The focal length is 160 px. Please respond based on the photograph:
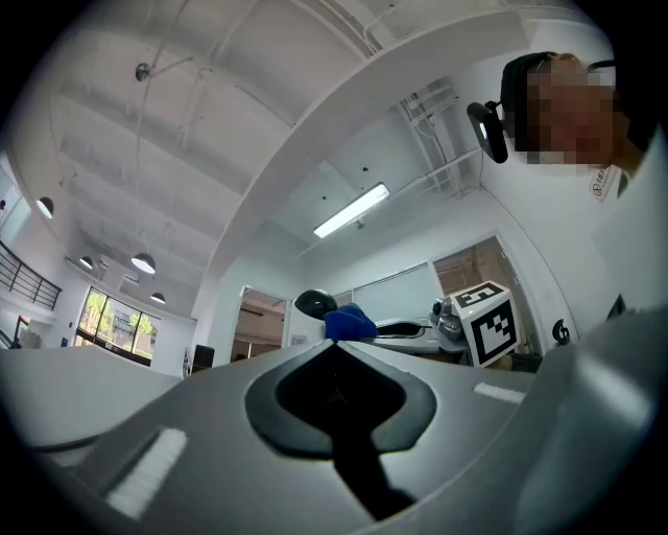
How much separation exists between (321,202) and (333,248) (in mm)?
1059

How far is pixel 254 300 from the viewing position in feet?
10.388

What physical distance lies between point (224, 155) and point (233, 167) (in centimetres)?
21.8

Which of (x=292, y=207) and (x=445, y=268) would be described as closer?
(x=445, y=268)

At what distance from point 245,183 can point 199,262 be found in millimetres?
2495

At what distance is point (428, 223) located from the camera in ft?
7.562

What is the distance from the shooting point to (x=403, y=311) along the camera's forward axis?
2.070 m

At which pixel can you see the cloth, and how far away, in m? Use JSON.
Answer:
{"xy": [350, 323], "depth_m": 0.191}

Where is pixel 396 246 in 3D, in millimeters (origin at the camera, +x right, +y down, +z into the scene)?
(1027, -337, 2545)

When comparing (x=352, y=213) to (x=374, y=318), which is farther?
(x=374, y=318)

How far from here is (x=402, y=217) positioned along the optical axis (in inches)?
104.60

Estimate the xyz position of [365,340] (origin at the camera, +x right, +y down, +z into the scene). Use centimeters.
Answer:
(3.8, 9.2, 18.3)

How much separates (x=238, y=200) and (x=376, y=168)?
7.434ft

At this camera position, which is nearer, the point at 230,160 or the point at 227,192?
the point at 230,160

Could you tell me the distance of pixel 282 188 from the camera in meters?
0.860

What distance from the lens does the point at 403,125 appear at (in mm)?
1635

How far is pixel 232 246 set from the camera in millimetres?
1290

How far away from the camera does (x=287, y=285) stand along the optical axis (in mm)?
3178
